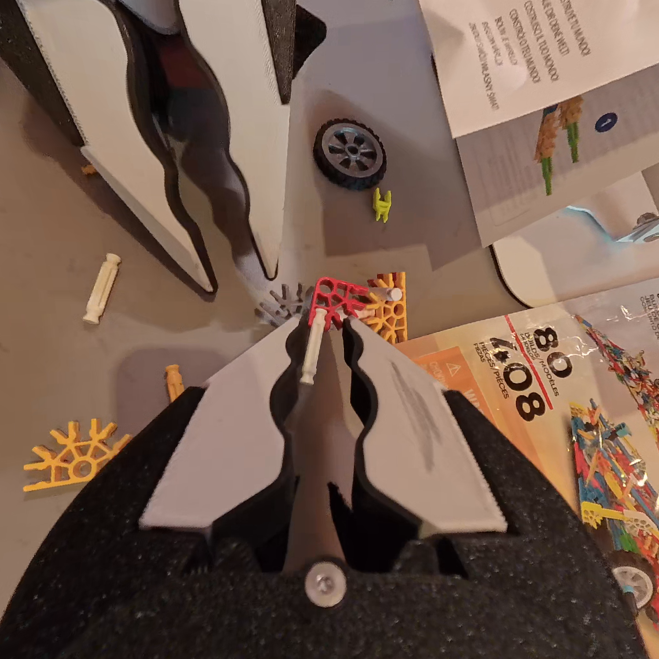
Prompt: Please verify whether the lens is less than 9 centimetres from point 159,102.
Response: no

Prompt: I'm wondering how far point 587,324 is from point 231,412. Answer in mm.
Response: 242 millimetres

